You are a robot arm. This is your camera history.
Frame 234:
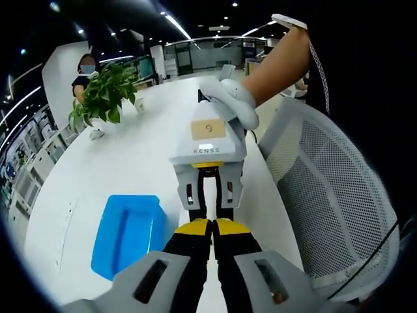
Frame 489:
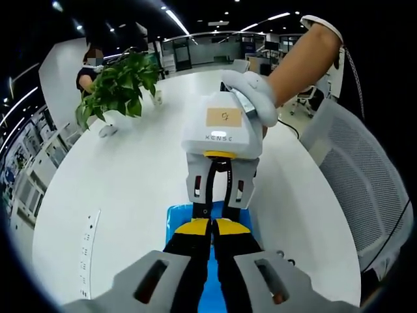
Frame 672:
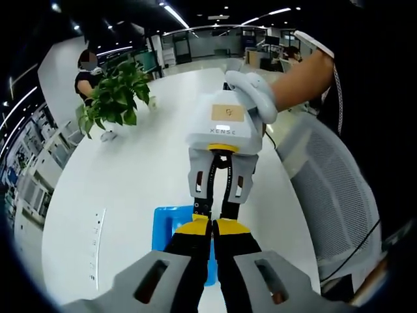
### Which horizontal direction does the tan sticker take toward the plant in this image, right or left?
left

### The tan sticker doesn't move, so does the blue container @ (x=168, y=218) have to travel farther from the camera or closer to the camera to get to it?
closer

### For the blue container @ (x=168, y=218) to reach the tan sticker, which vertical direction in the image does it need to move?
up

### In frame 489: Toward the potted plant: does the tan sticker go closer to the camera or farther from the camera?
farther

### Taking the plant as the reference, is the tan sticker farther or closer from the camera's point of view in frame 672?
closer

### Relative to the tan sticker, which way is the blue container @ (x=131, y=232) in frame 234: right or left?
left

